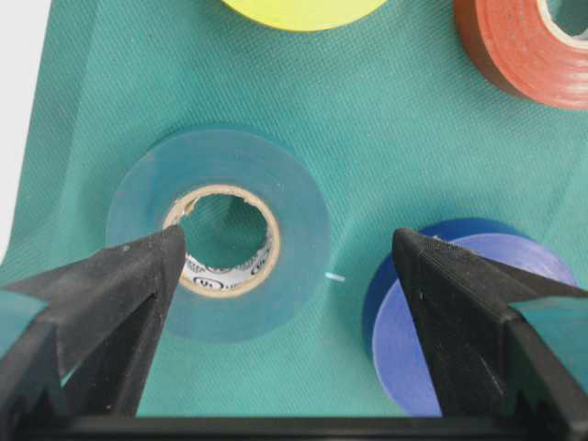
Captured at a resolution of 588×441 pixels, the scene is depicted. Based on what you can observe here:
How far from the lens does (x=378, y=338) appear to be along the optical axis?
0.202 m

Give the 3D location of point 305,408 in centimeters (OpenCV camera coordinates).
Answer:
(0.8, 7.5, 22.8)

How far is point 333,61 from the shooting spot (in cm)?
19.3

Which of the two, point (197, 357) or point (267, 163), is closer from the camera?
point (267, 163)

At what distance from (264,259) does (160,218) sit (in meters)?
0.037

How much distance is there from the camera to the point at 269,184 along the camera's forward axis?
18.6 centimetres

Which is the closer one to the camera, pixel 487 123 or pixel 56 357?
pixel 56 357

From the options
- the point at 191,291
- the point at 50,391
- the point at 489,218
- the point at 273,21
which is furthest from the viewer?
the point at 489,218

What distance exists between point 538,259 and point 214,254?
0.112 m

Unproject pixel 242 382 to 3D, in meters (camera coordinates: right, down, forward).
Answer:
(-0.016, 0.063, 0.223)

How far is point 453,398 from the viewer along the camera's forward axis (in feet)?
0.416

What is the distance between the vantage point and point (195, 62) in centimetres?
19.0

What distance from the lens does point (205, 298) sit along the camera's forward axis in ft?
0.635

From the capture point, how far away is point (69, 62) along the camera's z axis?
186 millimetres

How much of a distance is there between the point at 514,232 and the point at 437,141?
0.135 ft

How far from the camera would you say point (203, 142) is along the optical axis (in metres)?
0.181

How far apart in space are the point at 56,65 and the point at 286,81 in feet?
0.242

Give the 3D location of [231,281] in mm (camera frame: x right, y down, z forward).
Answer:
(-18, 22, 199)

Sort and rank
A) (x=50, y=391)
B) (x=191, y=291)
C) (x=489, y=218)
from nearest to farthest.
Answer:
(x=50, y=391)
(x=191, y=291)
(x=489, y=218)

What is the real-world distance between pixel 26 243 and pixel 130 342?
3.43 inches

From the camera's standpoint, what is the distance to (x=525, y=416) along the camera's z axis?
0.304ft

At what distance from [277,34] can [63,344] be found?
0.130 m
